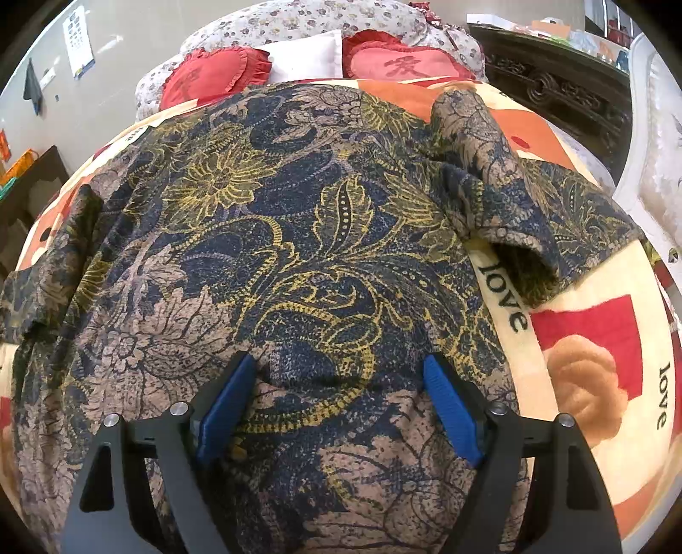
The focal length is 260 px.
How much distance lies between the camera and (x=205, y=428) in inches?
2.42

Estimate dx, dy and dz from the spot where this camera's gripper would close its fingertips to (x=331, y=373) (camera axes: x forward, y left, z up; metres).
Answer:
(-0.030, 0.005, 0.002)

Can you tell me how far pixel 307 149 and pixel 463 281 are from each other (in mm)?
142

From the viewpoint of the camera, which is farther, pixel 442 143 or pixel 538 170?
pixel 538 170

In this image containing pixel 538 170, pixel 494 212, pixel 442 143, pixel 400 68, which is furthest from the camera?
pixel 400 68

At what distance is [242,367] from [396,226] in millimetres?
110

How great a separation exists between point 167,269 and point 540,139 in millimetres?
465

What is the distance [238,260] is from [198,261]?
0.029m

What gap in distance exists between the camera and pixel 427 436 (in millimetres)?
84

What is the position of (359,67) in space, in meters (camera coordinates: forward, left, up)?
(0.577, -0.053, 0.648)

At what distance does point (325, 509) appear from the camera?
65mm

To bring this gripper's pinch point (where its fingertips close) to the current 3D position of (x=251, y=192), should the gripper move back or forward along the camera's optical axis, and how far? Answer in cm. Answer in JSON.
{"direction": "forward", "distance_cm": 3.6}

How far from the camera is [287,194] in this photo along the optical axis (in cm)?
16.1

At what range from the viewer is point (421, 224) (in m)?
0.149

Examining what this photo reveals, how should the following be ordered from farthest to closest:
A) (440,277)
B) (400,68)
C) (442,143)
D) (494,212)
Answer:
(400,68)
(442,143)
(440,277)
(494,212)

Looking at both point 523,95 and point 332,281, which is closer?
point 332,281

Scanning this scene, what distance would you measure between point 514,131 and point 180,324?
43.0cm

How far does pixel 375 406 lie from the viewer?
9.0 cm

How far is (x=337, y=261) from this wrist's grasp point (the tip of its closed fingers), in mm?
49

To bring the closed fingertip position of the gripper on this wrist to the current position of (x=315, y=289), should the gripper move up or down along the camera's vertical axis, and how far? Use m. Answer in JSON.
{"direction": "up", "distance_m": 0.035}

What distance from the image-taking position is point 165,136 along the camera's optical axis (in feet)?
0.661

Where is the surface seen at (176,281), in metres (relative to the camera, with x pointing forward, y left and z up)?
(0.134, 0.099, 0.003)

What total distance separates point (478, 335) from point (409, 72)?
76.8 cm

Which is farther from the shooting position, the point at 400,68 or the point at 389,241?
the point at 400,68

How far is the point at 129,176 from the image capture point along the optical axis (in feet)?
0.619

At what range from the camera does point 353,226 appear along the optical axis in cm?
14.5

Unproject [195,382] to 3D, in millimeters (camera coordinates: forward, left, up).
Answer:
(94, 63, -41)
